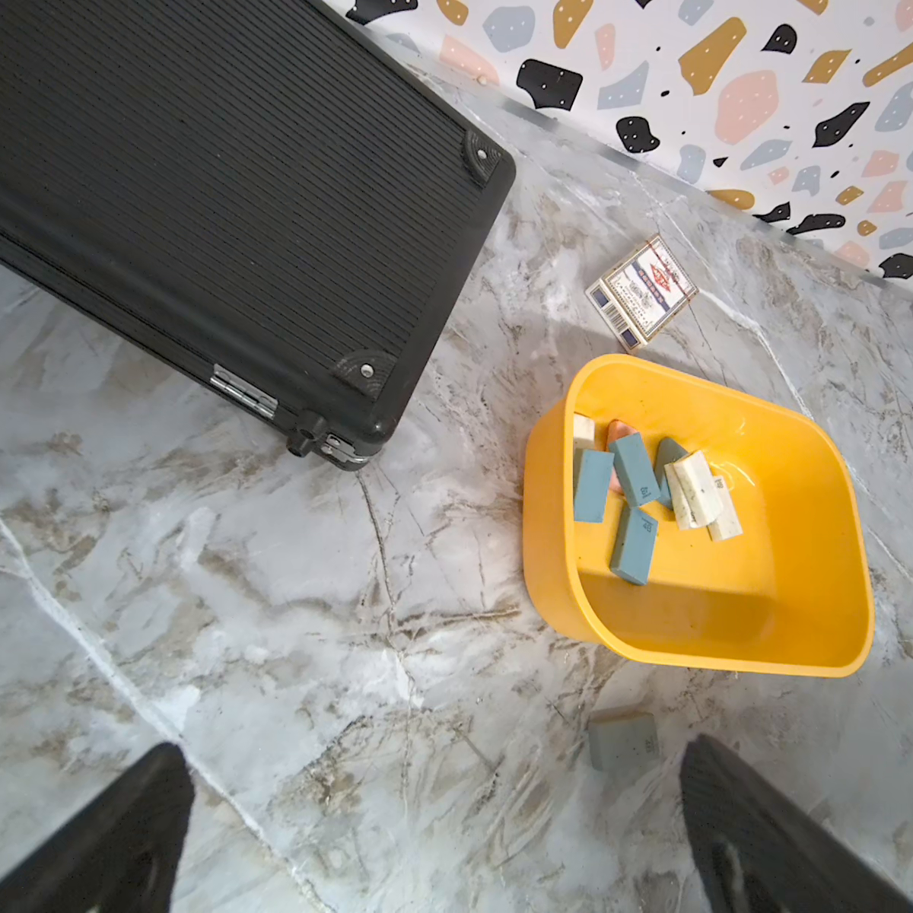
Measure how far the black case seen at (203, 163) sits above or below the gripper's centerline in the wrist view. Tell me briefly.

4.0 inches up relative to the gripper axis.

is the blue eraser seen at (634, 546) more right than the gripper fingers
(Y/N)

Y

what's the forward distance to the black case from the fingertips along the approach axis
Tell me briefly.

8.3 inches ahead.

The blue eraser seen at (634, 546) — how far ahead of the fingertips along the approach axis? Tell me briefly.

8.6 inches or so.

Relative to the gripper, is the black case on the left? (Y/N)

Y

